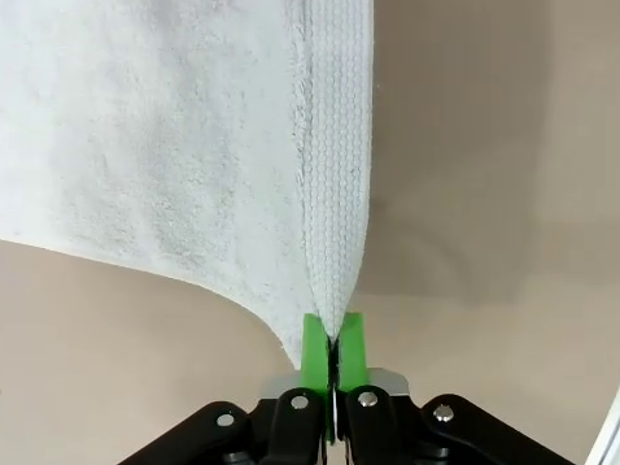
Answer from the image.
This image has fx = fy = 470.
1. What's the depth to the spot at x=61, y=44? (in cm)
approximately 23.1 cm
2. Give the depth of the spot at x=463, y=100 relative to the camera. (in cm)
approximately 20.1 cm
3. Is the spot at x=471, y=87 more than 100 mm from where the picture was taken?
yes
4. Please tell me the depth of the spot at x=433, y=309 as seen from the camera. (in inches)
approximately 9.4 in
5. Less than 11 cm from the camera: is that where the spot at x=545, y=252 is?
no
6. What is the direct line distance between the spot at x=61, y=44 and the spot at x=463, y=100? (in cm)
approximately 22.2 cm
